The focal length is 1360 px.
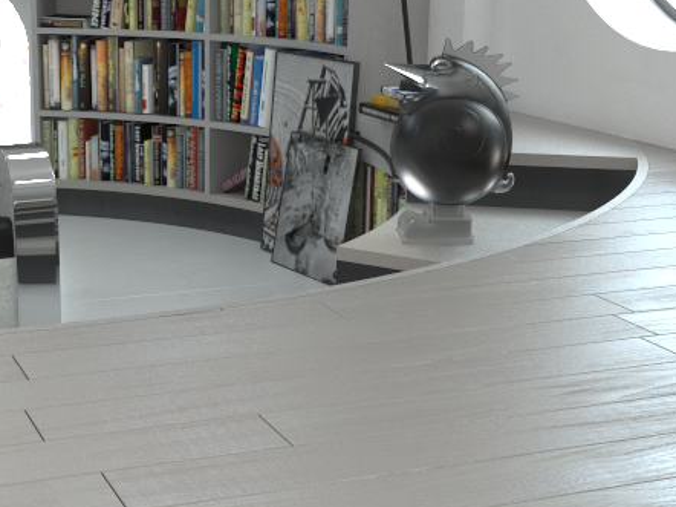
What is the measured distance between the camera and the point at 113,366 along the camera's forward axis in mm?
2165

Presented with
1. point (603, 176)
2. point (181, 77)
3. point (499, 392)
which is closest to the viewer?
point (499, 392)

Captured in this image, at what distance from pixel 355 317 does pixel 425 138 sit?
1.30 m

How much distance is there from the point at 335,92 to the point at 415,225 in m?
1.73

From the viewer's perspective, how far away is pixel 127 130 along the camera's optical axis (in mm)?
6365

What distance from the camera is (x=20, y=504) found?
1.64 meters

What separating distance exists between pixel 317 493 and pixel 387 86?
345cm

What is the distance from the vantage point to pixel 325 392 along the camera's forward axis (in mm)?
2079

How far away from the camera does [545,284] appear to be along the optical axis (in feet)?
8.99

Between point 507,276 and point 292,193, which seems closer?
point 507,276

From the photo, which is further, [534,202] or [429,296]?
[534,202]

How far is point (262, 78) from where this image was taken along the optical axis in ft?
19.4

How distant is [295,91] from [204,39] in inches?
25.6

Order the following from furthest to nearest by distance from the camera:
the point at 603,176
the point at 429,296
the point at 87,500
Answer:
1. the point at 603,176
2. the point at 429,296
3. the point at 87,500

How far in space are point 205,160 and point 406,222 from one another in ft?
8.20

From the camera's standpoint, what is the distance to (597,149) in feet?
14.3

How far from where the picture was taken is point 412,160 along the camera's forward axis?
3713 mm

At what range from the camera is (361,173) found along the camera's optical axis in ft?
17.8

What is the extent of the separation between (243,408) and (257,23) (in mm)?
4110

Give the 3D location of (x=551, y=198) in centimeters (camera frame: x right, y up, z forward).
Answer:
(65, 17, 429)

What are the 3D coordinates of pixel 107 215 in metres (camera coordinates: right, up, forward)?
(-1.11, 0.18, 6.45)

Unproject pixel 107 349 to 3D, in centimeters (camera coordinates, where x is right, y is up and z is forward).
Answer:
(-39, -16, 225)

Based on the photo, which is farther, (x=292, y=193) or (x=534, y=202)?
(x=292, y=193)
